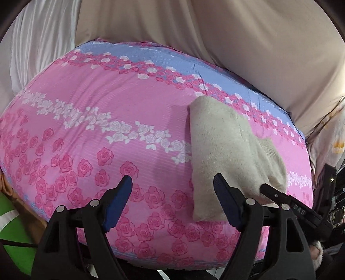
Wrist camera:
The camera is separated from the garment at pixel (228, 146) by 23 centimetres.
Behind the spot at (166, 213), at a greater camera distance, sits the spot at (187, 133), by 10 centimetres.
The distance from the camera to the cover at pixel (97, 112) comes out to 27 centimetres.
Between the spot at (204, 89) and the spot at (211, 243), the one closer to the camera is the spot at (211, 243).
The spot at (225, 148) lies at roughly 22 centimetres from the camera.
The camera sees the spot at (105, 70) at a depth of 36 centimetres.
